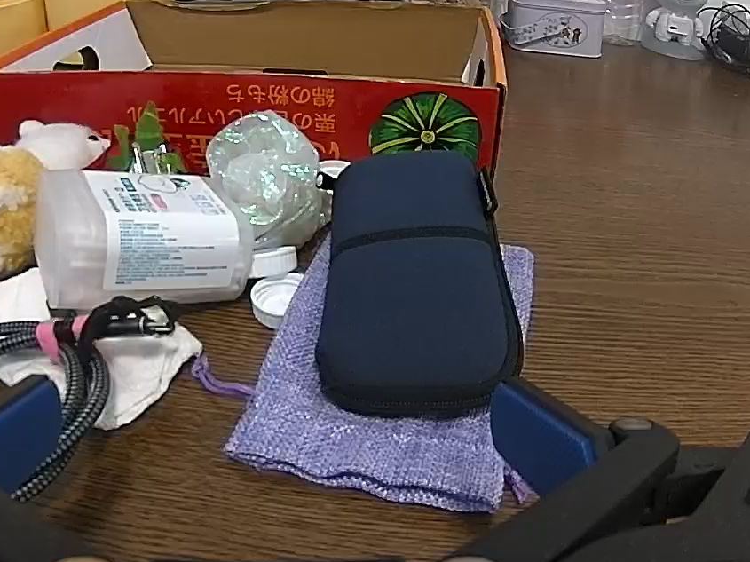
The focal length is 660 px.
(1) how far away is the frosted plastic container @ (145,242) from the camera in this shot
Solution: I'd estimate 25.1 cm.
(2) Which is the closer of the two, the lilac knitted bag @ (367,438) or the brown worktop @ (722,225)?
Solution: Should be the lilac knitted bag.
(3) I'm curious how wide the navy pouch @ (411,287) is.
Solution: Maybe 7.0 cm.
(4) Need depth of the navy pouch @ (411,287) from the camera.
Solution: Its depth is about 23.9 cm.
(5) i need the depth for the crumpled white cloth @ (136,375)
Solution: Roughly 23.8 cm from the viewpoint.
